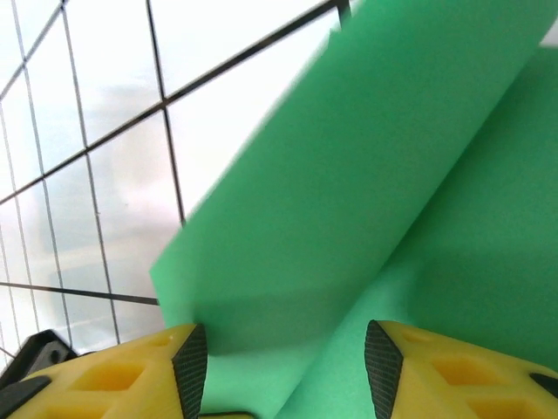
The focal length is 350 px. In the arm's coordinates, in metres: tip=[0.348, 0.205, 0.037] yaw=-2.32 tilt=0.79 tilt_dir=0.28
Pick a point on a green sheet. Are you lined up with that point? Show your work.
Green sheet: at (472, 274)
Going straight down, the gripper lands at: (294, 335)
Offset right in the image ≈ 0.038 m
Offset up in the image ≈ 0.018 m
Image right, in the arm's axes = (cos(yaw), sin(yaw)) = (cos(-2.32), sin(-2.32)) = (-0.681, -0.732)
Image up, in the arm's axes = (-sin(yaw), cos(yaw)) = (0.732, -0.681)
Move = offset right * image right + offset up * image up = 0.038 * (-0.681, -0.732) + 0.018 * (0.732, -0.681) = (-0.013, -0.040) m
Goal = tip + move = (0.348, 0.205) + (-0.013, -0.040) = (0.335, 0.165) m
Length of the move = sqrt((-0.013)^2 + (-0.040)^2) = 0.042 m
Lined up (within 0.02 m)? 0.042 >= 0.02, so no
